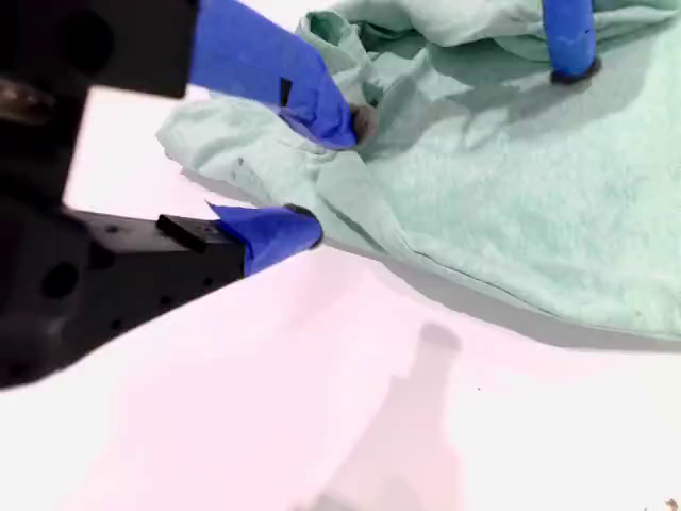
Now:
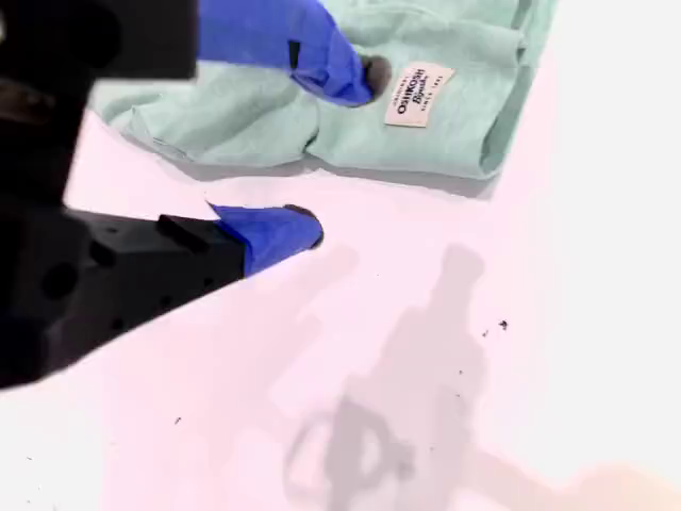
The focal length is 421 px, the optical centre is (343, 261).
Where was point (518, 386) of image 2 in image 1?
out of view
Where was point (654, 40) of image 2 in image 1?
out of view
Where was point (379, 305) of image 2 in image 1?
[476, 409]
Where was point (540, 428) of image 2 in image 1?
out of view
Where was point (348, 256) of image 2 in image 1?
[442, 337]
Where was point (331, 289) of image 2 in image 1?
[410, 373]
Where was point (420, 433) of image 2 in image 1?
out of view
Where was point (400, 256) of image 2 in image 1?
[518, 352]
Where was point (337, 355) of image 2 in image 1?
[402, 462]
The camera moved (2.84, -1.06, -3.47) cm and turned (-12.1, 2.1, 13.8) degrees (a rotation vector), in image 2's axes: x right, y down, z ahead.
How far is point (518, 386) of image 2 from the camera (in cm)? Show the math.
Same point in image 1: out of view, so can't triangulate
Depth: about 13.8 cm
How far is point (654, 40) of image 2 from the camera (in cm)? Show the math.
Same point in image 1: out of view, so can't triangulate
Depth: about 11.9 cm
